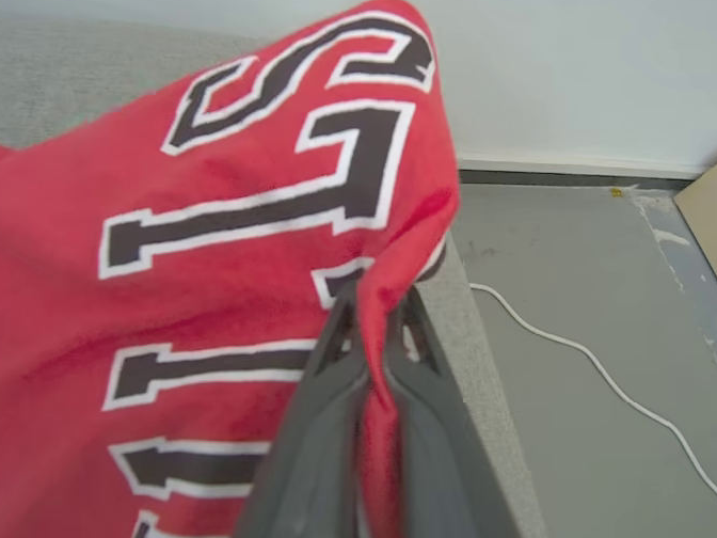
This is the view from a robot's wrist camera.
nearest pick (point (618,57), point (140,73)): Point (140,73).
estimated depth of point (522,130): 682 mm.
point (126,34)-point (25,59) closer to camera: Point (25,59).
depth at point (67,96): 300 mm.
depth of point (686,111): 708 mm.
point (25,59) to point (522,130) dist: 557 mm.
